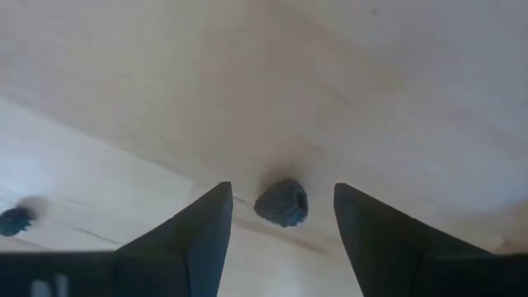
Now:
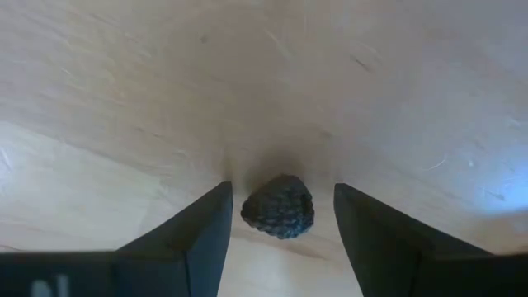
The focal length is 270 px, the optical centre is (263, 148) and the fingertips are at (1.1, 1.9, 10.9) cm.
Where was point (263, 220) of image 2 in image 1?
[270, 212]
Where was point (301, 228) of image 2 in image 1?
[300, 219]
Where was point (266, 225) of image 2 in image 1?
[273, 216]
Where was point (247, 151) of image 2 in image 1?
[256, 161]
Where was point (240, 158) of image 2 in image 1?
[251, 166]
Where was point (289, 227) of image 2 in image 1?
[291, 218]
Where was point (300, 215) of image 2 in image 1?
[299, 209]
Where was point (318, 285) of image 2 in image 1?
[321, 278]
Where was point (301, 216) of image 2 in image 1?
[300, 210]
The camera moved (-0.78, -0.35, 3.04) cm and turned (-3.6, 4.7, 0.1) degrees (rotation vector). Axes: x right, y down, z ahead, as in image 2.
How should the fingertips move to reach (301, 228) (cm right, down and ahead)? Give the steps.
In image 1: (300, 219)
Lens distortion: small
Corrected for the turn = (300, 219) rotated by (3.6, -4.7, -0.1) degrees = (277, 201)
Shift in y = 201 − 228 = -27 px
Pixels from centre = 201 − 148 = 53 px
Depth = (focal length × move down − pixels from centre × move ahead) / shift = (270 × (-0.35) − 53 × 3.04) / (-27) = (-94.5 − 161.12) / (-27) = -255.62 / (-27) = 9.5 cm
Right of the camera = (x − centre x) × depth / focal length = (301 − 263) × 9.5 / 270 = 1.3 cm
Down from the camera = (y − centre y) × depth / focal length = (228 − 148) × 9.5 / 270 = 2.8 cm
From the fingertips = (right, down, depth) − fingertips = (1.3, 2.8, 9.5) − (1.1, 1.9, 10.9) = (0.2, 0.9, -1.4) cm
Would closing now pinch that exact spot? yes
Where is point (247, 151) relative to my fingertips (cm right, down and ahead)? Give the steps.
In image 1: (256, 161)
Lens distortion: small
Corrected for the turn = (256, 161) rotated by (3.6, -4.7, -0.1) degrees = (234, 144)
Shift in x = 234 − 247 = -13 px
Pixels from centre = 234 − 263 = -29 px
Depth = (focal length × move right − pixels from centre × move ahead) / shift = (270 × (-0.78) − (-29) × 3.04) / (-13) = (-210.6 − (-88.16)) / (-13) = -122.44 / (-13) = 9.4 cm
Right of the camera = (x − centre x) × depth / focal length = (247 − 263) × 9.4 / 270 = -0.6 cm
Down from the camera = (y − centre y) × depth / focal length = (151 − 148) × 9.4 / 270 = 0.1 cm
From the fingertips = (right, down, depth) − fingertips = (-0.6, 0.1, 9.4) − (1.1, 1.9, 10.9) = (-1.7, -1.8, -1.5) cm
Would closing now pinch that exact spot? no
